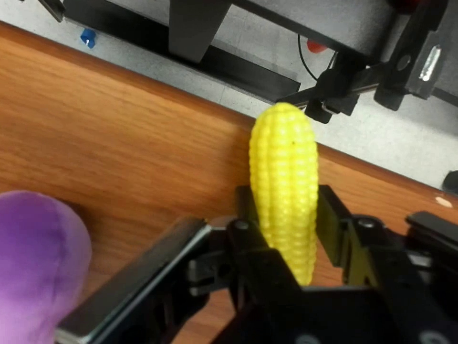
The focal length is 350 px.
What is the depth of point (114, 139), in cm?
17.4
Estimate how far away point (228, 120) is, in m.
0.182
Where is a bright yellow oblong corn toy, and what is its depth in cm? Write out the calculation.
Location: (283, 154)
Edges: (253, 194), (317, 193)
Span in pixels = √((317 - 253)² + (194 - 193)²) = 64 px
True span ≈ 2.9 cm
Distance = focal length × true span / span in pixels = 350 × 2.9 / 64 = 15.9 cm
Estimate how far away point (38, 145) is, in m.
0.169
